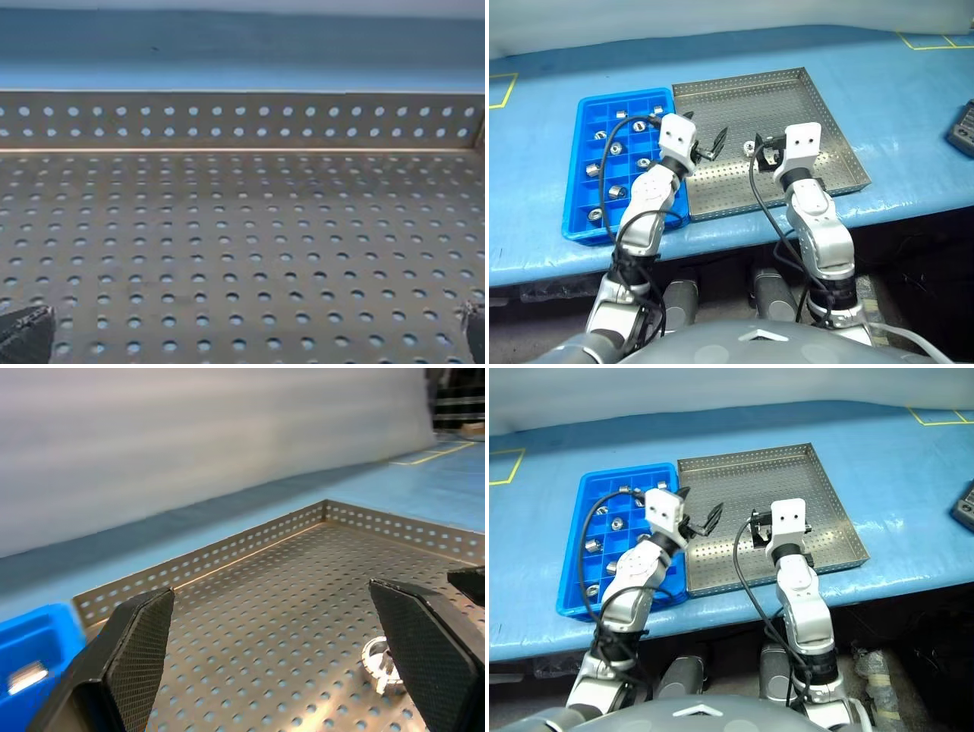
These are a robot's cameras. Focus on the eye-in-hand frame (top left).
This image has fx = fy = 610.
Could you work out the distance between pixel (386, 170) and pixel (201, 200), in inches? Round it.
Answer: 5
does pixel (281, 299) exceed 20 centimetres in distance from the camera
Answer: yes
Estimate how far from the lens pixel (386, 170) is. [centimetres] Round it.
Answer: 40
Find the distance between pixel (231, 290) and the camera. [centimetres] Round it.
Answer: 29
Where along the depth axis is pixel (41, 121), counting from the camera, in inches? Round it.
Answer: 15
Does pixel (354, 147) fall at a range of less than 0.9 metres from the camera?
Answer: yes
